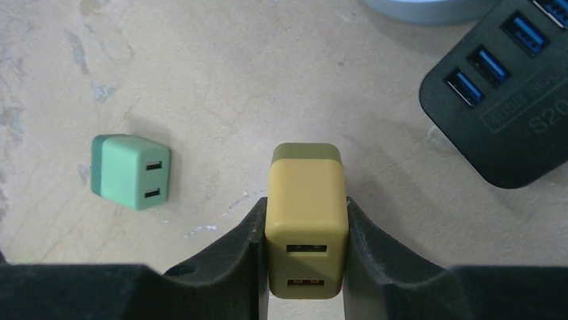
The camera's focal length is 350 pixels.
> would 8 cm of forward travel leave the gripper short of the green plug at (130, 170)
no
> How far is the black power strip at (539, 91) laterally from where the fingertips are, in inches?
Probably 2.7 in right.
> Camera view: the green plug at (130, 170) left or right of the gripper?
That's left.
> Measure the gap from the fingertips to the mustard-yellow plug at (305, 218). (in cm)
Looks like 3.8 cm.
